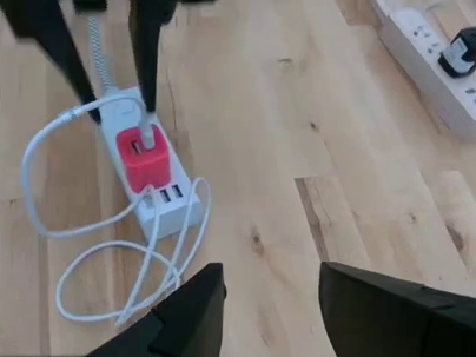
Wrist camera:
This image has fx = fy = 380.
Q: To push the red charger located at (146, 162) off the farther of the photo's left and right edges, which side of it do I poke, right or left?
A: left
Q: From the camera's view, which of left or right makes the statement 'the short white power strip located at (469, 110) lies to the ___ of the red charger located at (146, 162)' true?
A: right
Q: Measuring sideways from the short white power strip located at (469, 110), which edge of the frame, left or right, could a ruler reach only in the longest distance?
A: left
